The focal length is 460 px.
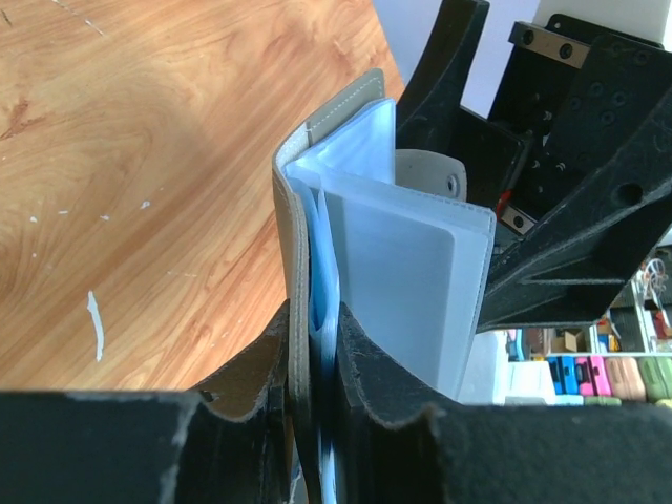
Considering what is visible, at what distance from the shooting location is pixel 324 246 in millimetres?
121

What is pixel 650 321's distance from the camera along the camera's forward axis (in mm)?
3979

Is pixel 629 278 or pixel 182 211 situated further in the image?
pixel 182 211

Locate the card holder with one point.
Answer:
(359, 242)

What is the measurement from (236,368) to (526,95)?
0.195 metres

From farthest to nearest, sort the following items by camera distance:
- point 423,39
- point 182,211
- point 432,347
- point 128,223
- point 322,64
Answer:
point 423,39 → point 322,64 → point 182,211 → point 128,223 → point 432,347

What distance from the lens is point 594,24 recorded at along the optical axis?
0.191 m

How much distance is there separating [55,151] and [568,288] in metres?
0.239

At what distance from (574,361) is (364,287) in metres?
4.455

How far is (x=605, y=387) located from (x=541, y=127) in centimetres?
426.5

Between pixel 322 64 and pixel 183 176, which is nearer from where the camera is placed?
pixel 183 176

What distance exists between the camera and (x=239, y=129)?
326 mm

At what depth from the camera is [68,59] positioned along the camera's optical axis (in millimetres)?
221

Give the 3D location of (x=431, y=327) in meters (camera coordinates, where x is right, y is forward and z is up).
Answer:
(0.029, 0.142, -0.023)

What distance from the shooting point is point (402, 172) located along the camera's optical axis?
194mm

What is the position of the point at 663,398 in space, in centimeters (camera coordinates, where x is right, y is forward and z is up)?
(252.0, 354.3, -113.1)

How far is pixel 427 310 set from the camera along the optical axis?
14.0cm

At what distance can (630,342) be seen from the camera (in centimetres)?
394.2
